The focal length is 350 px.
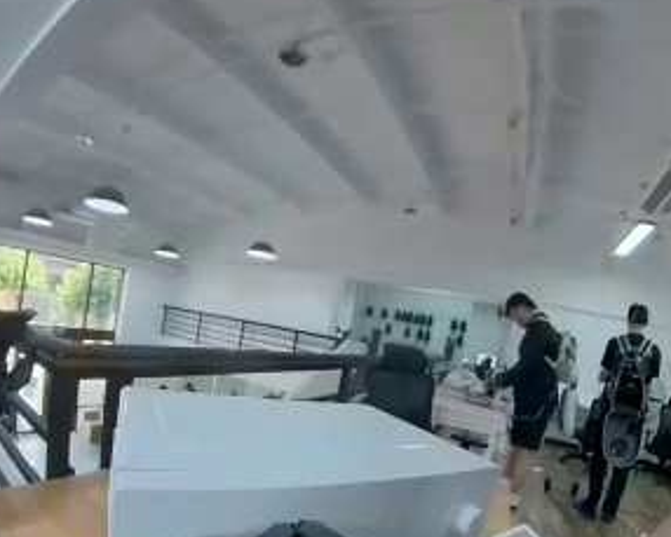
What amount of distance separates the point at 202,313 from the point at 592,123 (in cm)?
565.2

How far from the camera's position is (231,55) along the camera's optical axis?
3224 mm

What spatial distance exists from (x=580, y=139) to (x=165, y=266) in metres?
6.06

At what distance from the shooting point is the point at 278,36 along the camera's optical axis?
3.02m

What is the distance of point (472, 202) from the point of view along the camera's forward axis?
5347mm

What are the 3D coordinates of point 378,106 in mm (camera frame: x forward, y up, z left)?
(3787, 1742, -474)

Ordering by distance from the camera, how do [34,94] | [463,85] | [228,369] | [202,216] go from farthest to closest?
[202,216]
[463,85]
[34,94]
[228,369]

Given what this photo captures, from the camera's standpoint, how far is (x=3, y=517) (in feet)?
1.10

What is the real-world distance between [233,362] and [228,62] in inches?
125.97

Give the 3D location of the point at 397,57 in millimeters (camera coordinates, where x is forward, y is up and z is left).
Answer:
(3021, 1867, -558)

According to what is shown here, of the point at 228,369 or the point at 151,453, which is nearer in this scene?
the point at 151,453

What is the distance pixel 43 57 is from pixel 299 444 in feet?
6.49

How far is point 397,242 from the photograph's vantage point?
18.065 ft

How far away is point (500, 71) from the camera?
9.474ft

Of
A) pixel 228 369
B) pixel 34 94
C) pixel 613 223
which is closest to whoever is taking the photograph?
pixel 228 369

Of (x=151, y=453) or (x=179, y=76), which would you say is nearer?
(x=151, y=453)

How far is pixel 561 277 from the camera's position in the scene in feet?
15.91

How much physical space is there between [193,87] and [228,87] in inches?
15.67

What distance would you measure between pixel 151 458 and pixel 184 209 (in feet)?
20.76

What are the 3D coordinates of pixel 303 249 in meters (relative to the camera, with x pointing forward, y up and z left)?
(5.707, 0.307, 0.500)

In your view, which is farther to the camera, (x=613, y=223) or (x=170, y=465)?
(x=613, y=223)

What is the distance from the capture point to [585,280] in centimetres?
473.8

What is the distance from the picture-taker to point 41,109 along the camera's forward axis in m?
3.64
